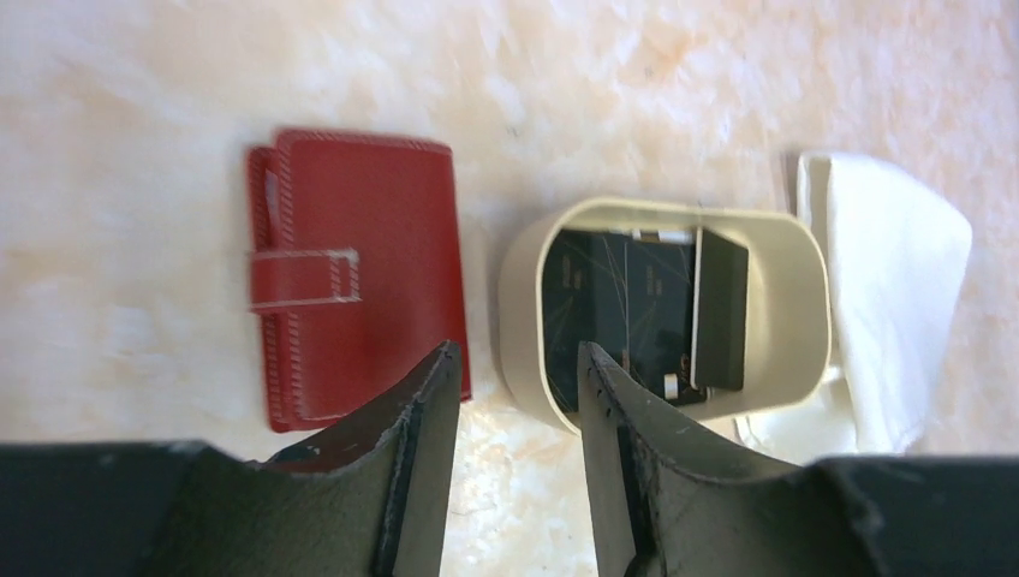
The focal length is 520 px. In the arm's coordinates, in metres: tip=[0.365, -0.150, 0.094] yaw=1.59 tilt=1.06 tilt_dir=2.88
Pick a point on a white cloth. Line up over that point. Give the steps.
White cloth: at (893, 233)
Where the gripper would land: (431, 355)
Offset right in the image ~ 0.319 m
Offset up in the image ~ 0.082 m
Image right, in the arm's axes = (cos(yaw), sin(yaw)) = (cos(1.59), sin(1.59)) = (-0.019, 1.000)
Image up, in the arm's axes = (-sin(yaw), cos(yaw)) = (-1.000, -0.019)
Move = offset right * image right + offset up * image up = 0.319 * (-0.019, 1.000) + 0.082 * (-1.000, -0.019) = (-0.088, 0.317) m
New position = tip + move = (0.365, -0.150) + (-0.088, 0.317) = (0.277, 0.167) m
Distance to move = sqrt((-0.088)**2 + 0.317**2) = 0.329 m
Lined up to begin with (within 0.02 m)? 0.329 >= 0.02, so no
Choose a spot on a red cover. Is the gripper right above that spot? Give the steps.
Red cover: at (355, 257)
Where the gripper would land: (431, 355)
Offset right in the image ~ -0.037 m
Offset up in the image ~ 0.035 m
Image right, in the arm's axes = (cos(yaw), sin(yaw)) = (cos(1.59), sin(1.59)) = (-0.019, 1.000)
Image up, in the arm's axes = (-sin(yaw), cos(yaw)) = (-1.000, -0.019)
Move = offset right * image right + offset up * image up = -0.037 * (-0.019, 1.000) + 0.035 * (-1.000, -0.019) = (-0.034, -0.038) m
New position = tip + move = (0.365, -0.150) + (-0.034, -0.038) = (0.331, -0.188) m
Distance to move = sqrt((-0.034)**2 + (-0.038)**2) = 0.051 m
Lined up (within 0.02 m)? 0.051 >= 0.02, so no
